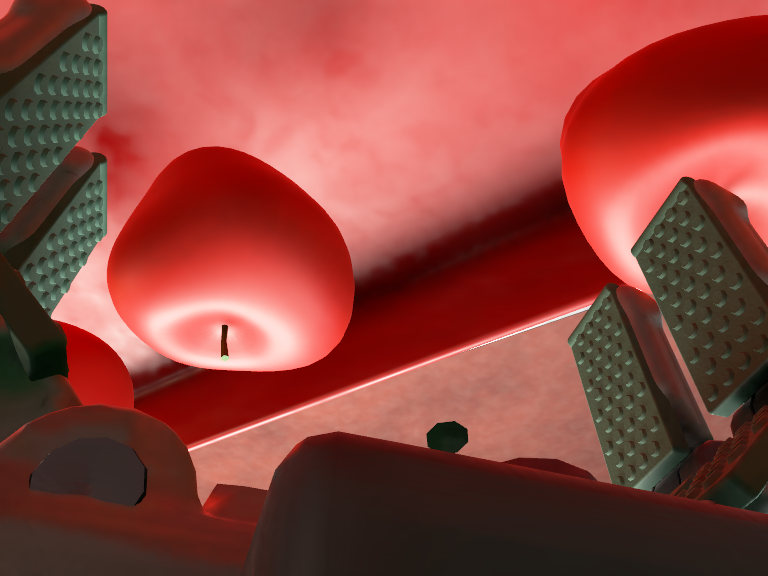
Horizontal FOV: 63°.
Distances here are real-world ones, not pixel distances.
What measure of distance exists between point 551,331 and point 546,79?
1446 mm

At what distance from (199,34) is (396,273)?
18.2 centimetres

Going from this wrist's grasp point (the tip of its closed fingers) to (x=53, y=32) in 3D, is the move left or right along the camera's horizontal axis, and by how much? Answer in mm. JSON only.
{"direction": "left", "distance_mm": 50}

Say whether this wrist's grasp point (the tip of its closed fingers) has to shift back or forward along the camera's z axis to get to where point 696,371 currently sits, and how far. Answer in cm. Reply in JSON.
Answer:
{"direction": "back", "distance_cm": 2.3}

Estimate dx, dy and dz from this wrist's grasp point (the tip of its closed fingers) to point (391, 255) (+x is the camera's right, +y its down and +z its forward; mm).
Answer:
(5, -3, 268)

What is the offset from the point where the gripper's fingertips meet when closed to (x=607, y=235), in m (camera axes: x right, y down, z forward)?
(0.076, 0.000, 0.079)

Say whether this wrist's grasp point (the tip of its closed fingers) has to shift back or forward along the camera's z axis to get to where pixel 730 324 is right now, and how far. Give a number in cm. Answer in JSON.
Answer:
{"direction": "back", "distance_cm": 2.8}

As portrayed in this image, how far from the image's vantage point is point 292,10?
30.5 centimetres

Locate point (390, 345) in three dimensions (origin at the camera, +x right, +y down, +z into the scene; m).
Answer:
(0.004, 0.035, 0.383)

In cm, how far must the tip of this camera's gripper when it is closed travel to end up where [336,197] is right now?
24.5

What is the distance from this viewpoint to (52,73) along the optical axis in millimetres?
95

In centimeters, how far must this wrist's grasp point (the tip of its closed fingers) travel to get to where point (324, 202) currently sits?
24.8

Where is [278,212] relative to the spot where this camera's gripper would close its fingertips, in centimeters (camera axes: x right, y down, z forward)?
(-3.8, -1.0, 9.6)

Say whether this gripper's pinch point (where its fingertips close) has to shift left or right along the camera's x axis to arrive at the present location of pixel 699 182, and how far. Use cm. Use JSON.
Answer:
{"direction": "right", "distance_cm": 6.3}

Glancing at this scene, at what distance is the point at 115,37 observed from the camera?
31.6 centimetres

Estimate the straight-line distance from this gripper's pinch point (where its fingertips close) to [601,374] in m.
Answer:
0.06

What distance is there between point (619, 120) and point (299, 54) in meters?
0.18

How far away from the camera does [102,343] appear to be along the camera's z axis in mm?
338

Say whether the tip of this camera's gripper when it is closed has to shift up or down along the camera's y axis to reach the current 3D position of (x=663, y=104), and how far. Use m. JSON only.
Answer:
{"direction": "up", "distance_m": 0.037}

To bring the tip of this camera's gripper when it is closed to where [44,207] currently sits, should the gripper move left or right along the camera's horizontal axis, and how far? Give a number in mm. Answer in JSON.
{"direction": "left", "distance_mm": 59}
